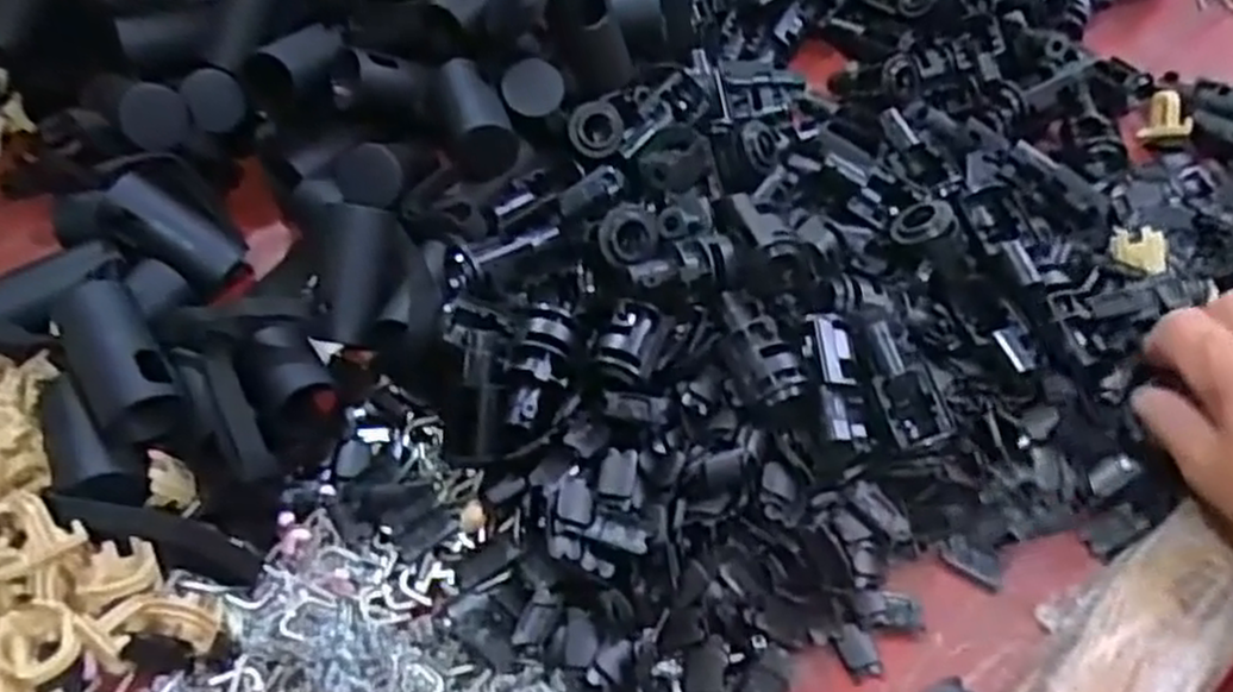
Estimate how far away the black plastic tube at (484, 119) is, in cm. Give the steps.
Endpoints: (446, 62), (499, 175)
True size ≈ 6.1 cm
Size in the image = √((499 − 446)² + (175 − 62)²) = 125 px
Focal length ≈ 910 px
Depth = focal length × true size / size in the image = 910 × 6.1 / 125 = 44.4 cm
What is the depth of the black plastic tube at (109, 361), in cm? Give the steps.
Endpoints: (77, 285), (154, 440)
True size ≈ 7.0 cm
Size in the image = √((154 − 77)² + (440 − 285)²) = 173 px
Depth = focal length × true size / size in the image = 910 × 7.0 / 173 = 36.8 cm
